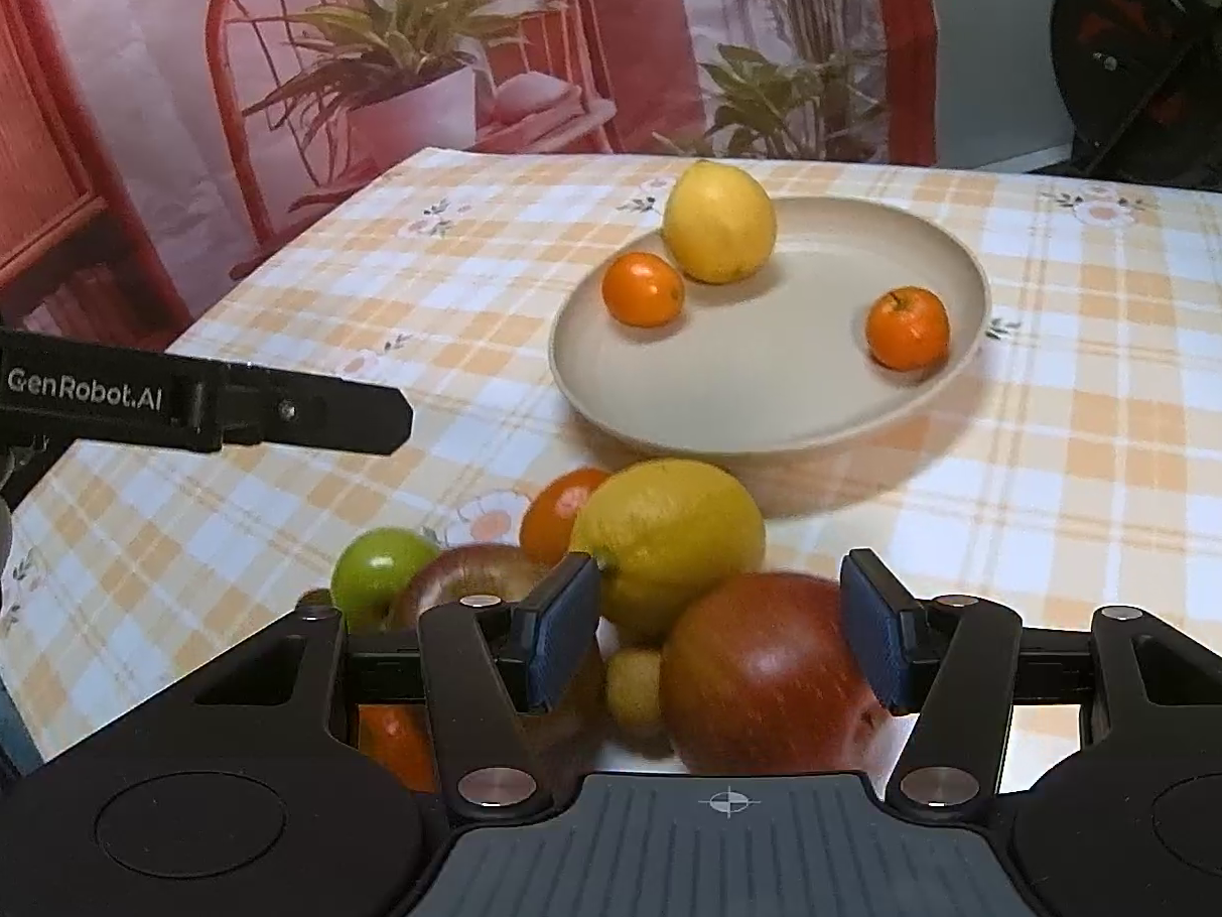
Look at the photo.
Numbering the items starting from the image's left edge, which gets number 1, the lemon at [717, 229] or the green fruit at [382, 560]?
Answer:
the green fruit
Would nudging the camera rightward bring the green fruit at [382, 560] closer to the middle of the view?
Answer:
no
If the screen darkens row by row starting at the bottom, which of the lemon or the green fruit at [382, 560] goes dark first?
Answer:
the green fruit
